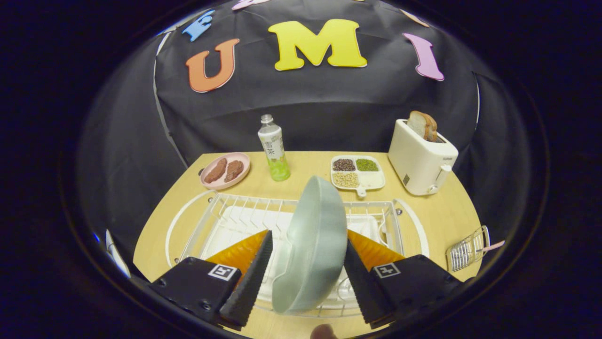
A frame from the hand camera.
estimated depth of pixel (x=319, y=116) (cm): 55.0
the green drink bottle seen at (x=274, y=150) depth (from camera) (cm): 40.1
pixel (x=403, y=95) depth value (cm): 42.2
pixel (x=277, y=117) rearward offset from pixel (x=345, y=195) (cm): 17.4
